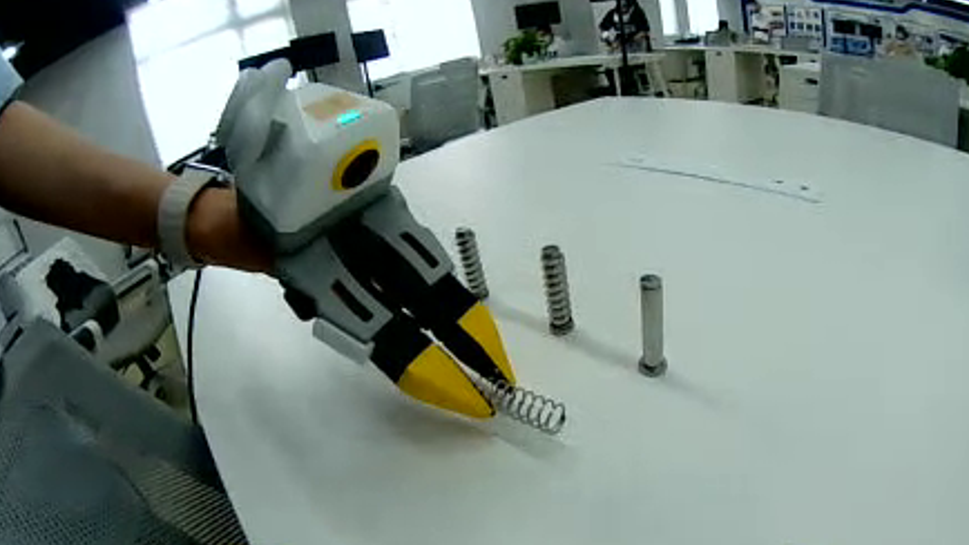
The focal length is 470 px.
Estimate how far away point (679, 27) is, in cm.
577.5
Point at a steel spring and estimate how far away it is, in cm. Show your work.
Pixel: (528, 407)
Endpoints: (482, 389), (563, 421)
Span in pixels = √((563 − 482)² + (421 − 389)²) = 87 px
Real span ≈ 4.6 cm
Depth = focal length × real span ÷ span in pixels = 470 × 4.6 ÷ 87 = 24.9 cm
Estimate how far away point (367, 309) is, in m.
0.22
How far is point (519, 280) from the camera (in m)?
0.38
